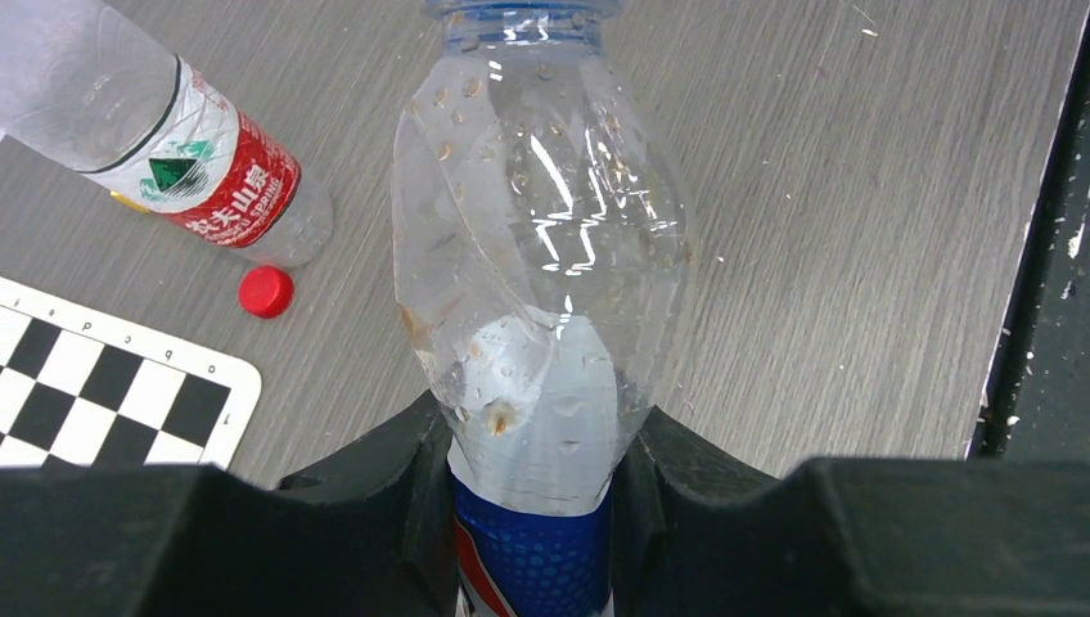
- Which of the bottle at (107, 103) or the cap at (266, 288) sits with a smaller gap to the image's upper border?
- the bottle
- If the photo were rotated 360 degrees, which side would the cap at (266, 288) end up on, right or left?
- left
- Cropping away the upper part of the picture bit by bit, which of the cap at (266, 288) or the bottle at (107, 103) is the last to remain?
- the cap
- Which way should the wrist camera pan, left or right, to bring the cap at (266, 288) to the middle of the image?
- left
